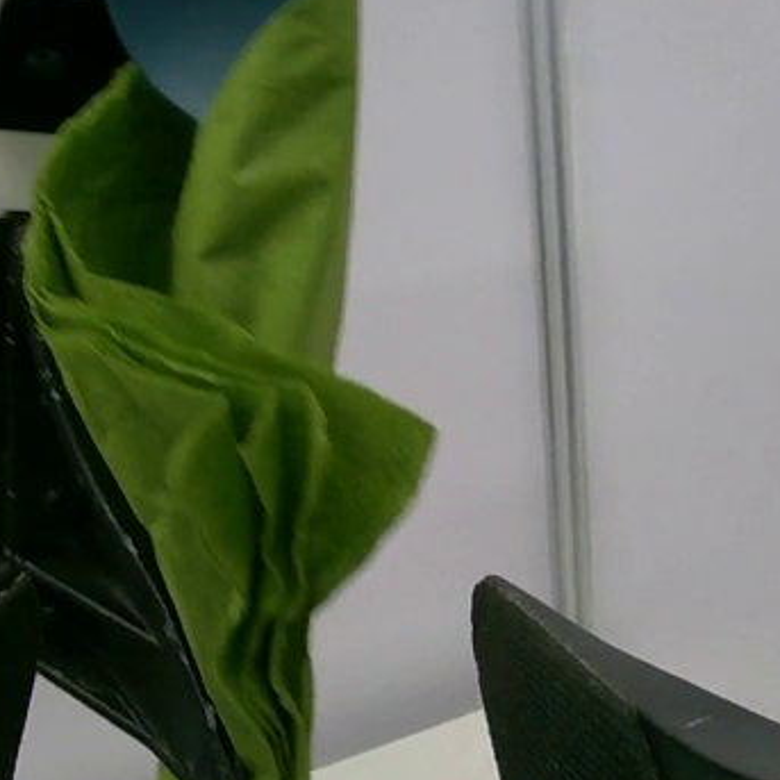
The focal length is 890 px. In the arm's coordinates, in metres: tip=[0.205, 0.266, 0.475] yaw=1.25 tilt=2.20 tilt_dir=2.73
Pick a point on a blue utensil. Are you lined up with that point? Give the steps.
Blue utensil: pixel (205, 1)
Going straight down, the gripper lands at: (258, 587)
Error right in the picture ≈ 0.005 m (as if seen from straight overhead; perspective puts the point's pixel left of the landing spot)
Error up in the picture ≈ 0.011 m
Picture right, in the arm's axes = (cos(yaw), sin(yaw)) = (cos(1.25), sin(1.25)) = (0.315, 0.949)
Picture up, in the arm's axes = (-sin(yaw), cos(yaw)) = (-0.949, 0.315)
Move = error right × picture right + error up × picture up = 0.005 × (0.315, 0.949) + 0.011 × (-0.949, 0.315) = (-0.009, 0.008) m
Target = tip + move = (0.205, 0.266) + (-0.009, 0.008) = (0.196, 0.274) m
Length of the move = √((-0.009)² + 0.008²) = 0.012 m
Lined up (within 0.02 m)? 0.012 < 0.02, so yes
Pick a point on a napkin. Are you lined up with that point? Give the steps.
Napkin: pixel (233, 480)
Going straight down, the gripper lands at: (258, 587)
Error right in the picture ≈ 0.000 m
Error up in the picture ≈ -0.017 m (as if seen from straight overhead; perspective puts the point's pixel above the landing spot)
Picture right, in the arm's axes = (cos(yaw), sin(yaw)) = (cos(1.25), sin(1.25)) = (0.315, 0.949)
Picture up, in the arm's axes = (-sin(yaw), cos(yaw)) = (-0.949, 0.315)
Move = error right × picture right + error up × picture up = 0.000 × (0.315, 0.949) + (-0.017) × (-0.949, 0.315) = (0.016, -0.005) m
Target = tip + move = (0.205, 0.266) + (0.016, -0.005) = (0.221, 0.261) m
Length of the move = √(0.016² + (-0.005)²) = 0.017 m
Lined up (within 0.02 m)? 0.017 < 0.02, so yes
